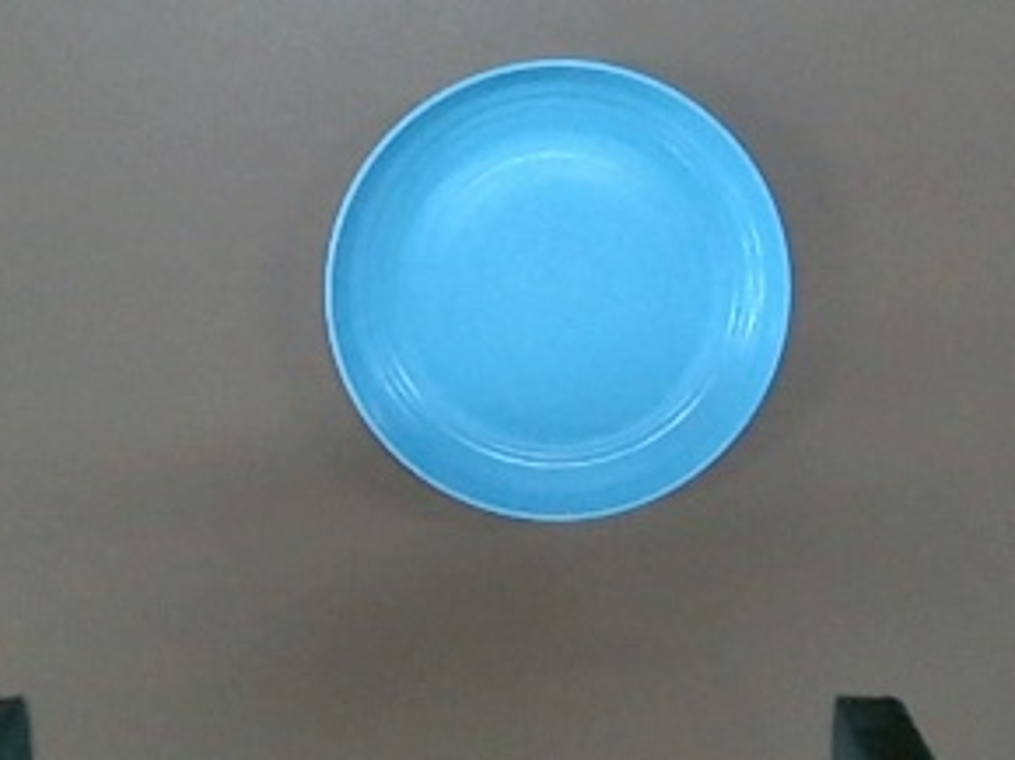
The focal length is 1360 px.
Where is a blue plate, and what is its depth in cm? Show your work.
Pixel: (561, 260)
Edges: (327, 290), (789, 290)
Size in pixels = 789 − 327 = 462 px
Physical size ≈ 19.6 cm
Distance from the camera = focal length × physical size / size in pixels = 1360 × 19.6 / 462 = 57.7 cm
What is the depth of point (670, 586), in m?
0.614
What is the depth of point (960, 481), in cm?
61.3
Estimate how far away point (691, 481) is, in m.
0.610
